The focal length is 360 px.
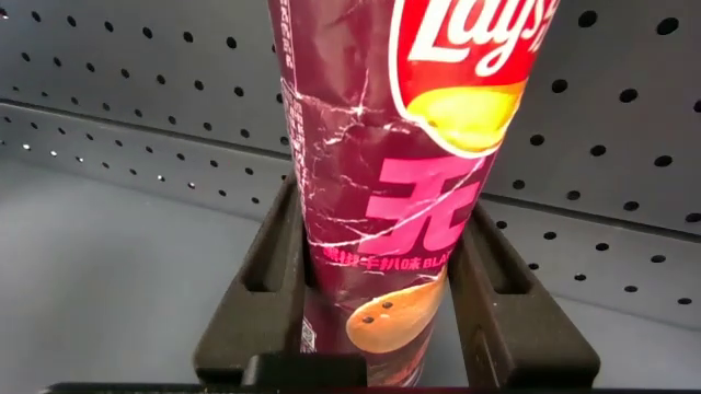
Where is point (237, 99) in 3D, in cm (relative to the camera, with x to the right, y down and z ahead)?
(-6.2, -5.4, 19.9)

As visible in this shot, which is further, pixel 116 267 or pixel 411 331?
pixel 116 267

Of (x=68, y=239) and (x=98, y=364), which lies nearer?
(x=98, y=364)

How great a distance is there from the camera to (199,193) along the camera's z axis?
25.8cm

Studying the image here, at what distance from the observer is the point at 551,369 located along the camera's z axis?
0.067m

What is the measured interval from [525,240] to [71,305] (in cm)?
26.3

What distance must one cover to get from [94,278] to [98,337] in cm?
4.5

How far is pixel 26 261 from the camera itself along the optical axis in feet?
0.768

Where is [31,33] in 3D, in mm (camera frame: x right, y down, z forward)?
(-196, -101, 218)

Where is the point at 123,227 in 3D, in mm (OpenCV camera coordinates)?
(-163, 23, 257)

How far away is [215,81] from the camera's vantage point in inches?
7.75

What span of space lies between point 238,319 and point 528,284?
66 millimetres

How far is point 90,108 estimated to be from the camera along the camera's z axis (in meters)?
0.243

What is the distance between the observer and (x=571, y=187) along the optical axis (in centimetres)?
16.7

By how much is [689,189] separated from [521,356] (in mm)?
141

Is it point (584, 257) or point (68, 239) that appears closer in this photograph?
point (584, 257)

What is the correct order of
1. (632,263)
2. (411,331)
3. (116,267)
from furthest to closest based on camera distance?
(116,267) → (632,263) → (411,331)

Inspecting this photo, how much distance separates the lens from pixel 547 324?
74 mm

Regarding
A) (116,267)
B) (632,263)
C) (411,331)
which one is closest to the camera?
(411,331)

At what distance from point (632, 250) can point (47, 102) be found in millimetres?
376

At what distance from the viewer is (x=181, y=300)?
211 mm

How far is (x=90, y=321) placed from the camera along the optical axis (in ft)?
0.661

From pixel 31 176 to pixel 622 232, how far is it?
41.9 centimetres
